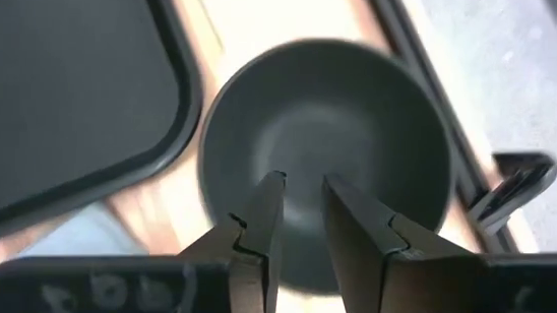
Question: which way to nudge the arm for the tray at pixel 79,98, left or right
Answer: Left.

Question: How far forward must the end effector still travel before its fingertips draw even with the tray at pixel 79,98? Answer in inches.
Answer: 5.9 in.

